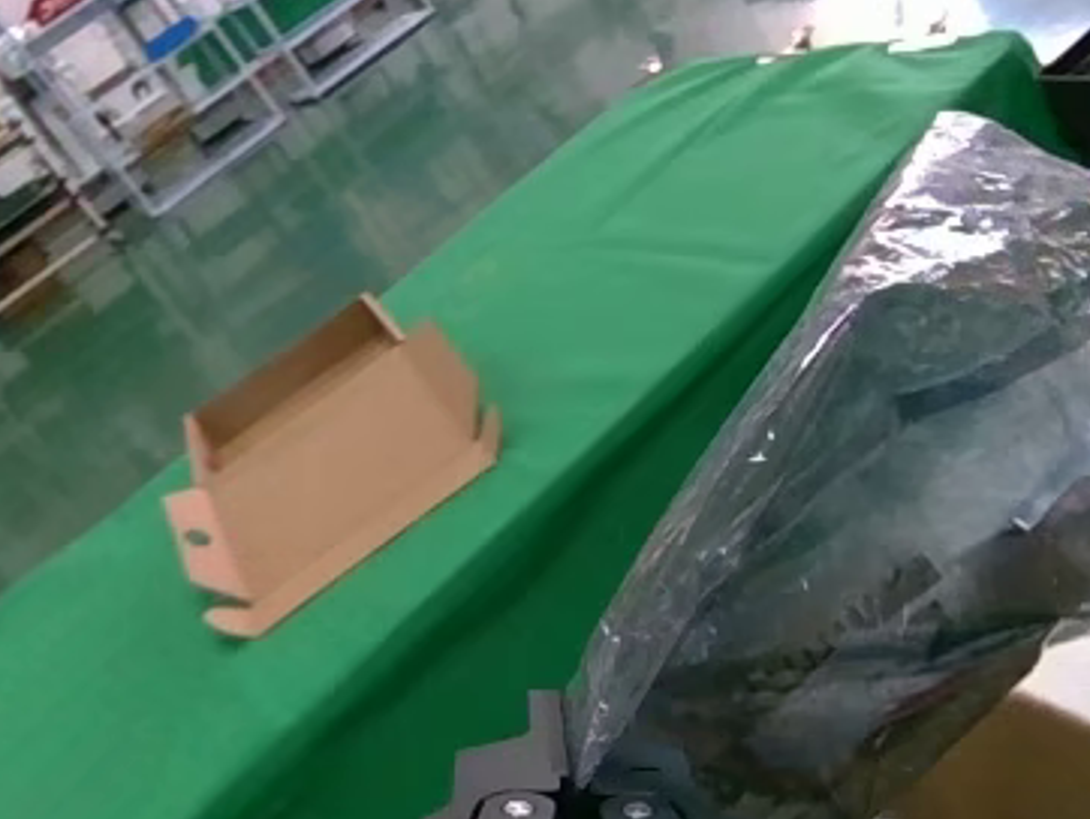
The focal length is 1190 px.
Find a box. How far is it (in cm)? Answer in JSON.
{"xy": [362, 426], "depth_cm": 112.0}
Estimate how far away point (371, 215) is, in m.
4.69
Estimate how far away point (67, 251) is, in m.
6.83
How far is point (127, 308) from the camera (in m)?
5.53
